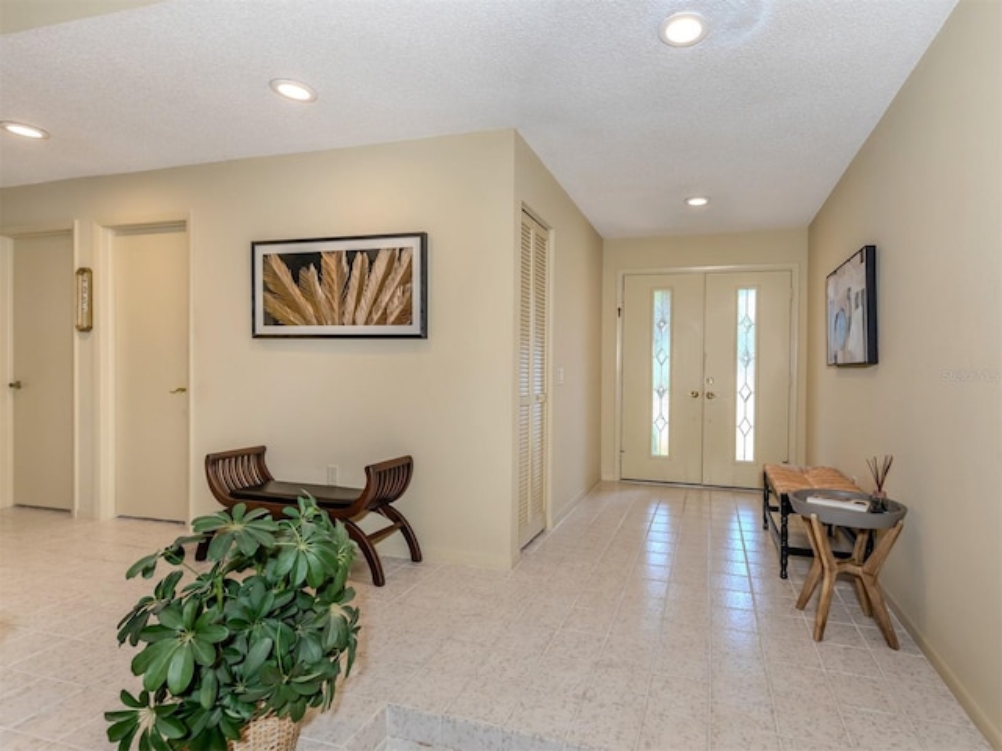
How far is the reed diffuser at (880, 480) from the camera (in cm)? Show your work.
Edge pixels: (883, 455), (883, 512)
Real span ~ 25.7 cm
Span in the image = 512 - 455 = 57 px
Focal length ~ 570 px
Distance = focal length * real span / span in the image = 570 * 25.7 / 57 = 257.0 cm
